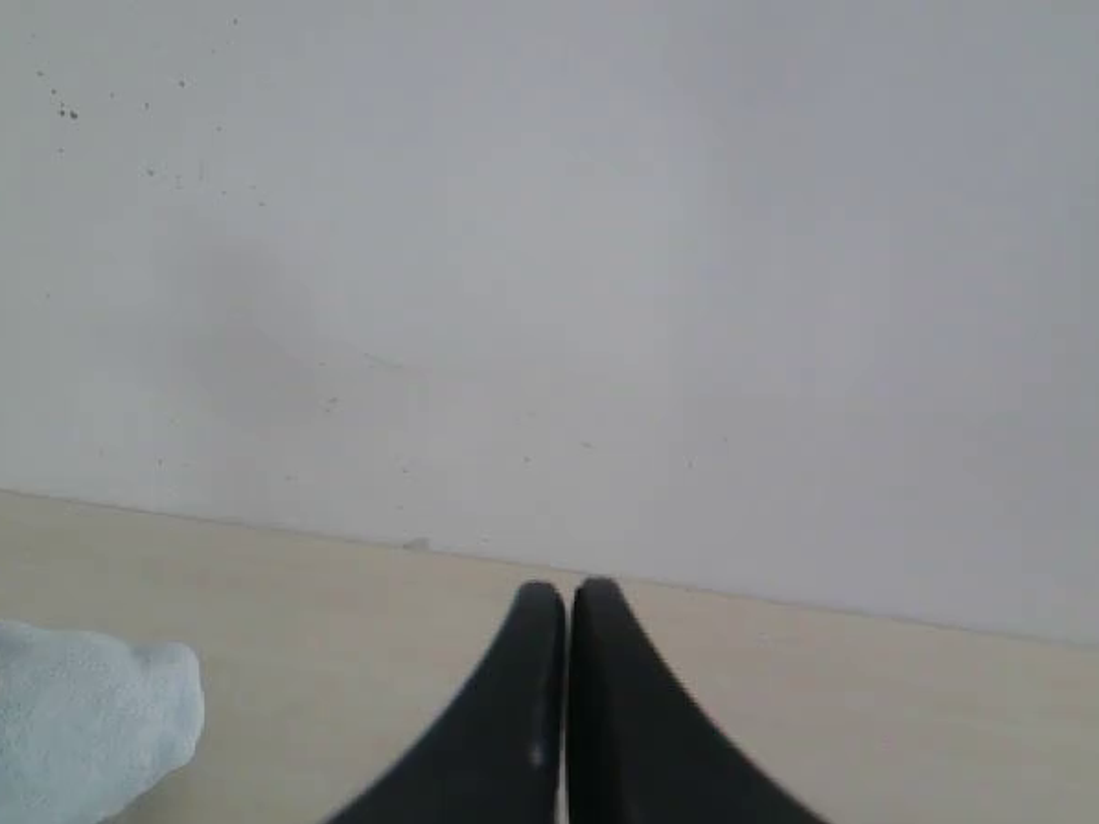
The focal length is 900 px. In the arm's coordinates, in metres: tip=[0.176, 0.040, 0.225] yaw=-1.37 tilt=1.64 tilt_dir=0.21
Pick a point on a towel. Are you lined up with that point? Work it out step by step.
Towel: pixel (72, 727)
Spot straight below the gripper: below the picture
Offset right in the picture ≈ -0.192 m
Offset up in the picture ≈ 0.214 m
Picture right, in the arm's axes = (cos(yaw), sin(yaw)) = (cos(-1.37), sin(-1.37)) = (0.199, -0.980)
Picture up, in the arm's axes = (-sin(yaw), cos(yaw)) = (0.980, 0.199)
Move = offset right · picture right + offset up · picture up = -0.192 · (0.199, -0.980) + 0.214 · (0.980, 0.199) = (0.172, 0.231) m
New position = tip + move = (0.176, 0.040) + (0.172, 0.231) = (0.348, 0.271) m
Distance to move = √(0.172² + 0.231²) = 0.288 m
Lined up (within 0.02 m)? 0.288 ≥ 0.02, so no
